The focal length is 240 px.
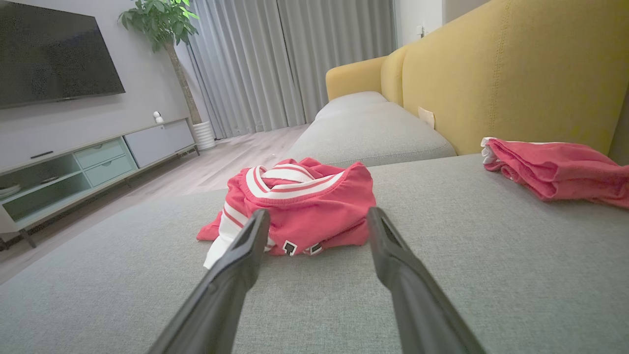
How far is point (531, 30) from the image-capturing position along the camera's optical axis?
45.9 cm

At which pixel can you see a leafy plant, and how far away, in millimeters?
(157, 22), 2776 millimeters

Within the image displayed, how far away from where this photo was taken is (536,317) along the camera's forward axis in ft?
0.564

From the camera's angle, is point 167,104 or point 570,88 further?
point 167,104

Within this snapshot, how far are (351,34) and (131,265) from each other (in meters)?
3.880

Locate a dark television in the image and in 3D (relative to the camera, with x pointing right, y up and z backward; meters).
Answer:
[54,54], at (-2.137, 1.168, -1.850)

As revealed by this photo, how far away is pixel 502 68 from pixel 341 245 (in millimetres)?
555

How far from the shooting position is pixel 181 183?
213.3cm

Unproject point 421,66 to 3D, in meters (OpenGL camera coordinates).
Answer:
(0.468, 0.567, -1.039)

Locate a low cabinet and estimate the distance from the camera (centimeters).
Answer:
(99, 157), 193.0 centimeters

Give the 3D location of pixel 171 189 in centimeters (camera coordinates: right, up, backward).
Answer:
(-119.7, 5.7, -201.8)

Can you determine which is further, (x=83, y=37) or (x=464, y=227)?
(x=83, y=37)

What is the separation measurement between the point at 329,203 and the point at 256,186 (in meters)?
0.086

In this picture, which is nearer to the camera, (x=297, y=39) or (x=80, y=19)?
(x=80, y=19)

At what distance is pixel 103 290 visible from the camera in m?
0.299

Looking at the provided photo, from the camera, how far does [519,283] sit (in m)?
0.195

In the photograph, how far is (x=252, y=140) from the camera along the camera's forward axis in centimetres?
346.4

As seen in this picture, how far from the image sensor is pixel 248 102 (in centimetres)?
393.3

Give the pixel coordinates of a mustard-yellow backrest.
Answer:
(515, 73)

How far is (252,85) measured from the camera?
3782mm

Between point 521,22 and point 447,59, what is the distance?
0.915 feet
